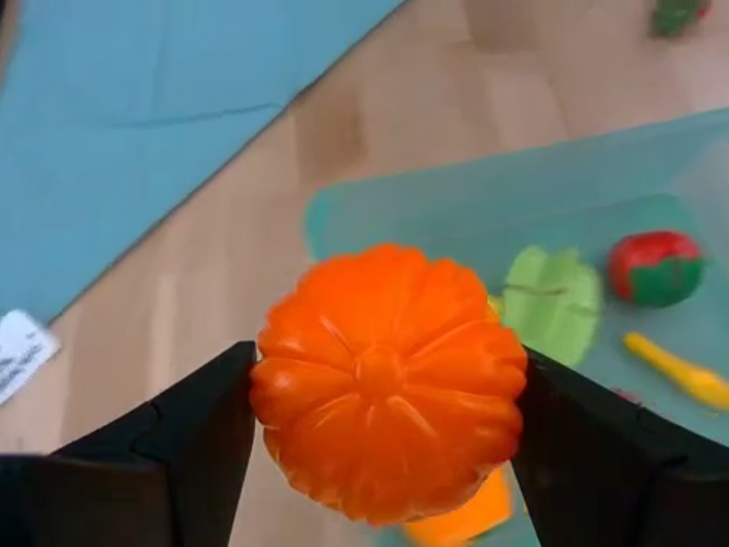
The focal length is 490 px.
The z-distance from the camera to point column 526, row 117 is 35.5cm.
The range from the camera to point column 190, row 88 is 35.9cm.
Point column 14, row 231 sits 30.6cm from the camera.
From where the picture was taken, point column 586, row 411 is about 7.4cm away.
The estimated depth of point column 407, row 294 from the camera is 9.1cm.
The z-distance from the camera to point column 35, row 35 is 38.2cm.
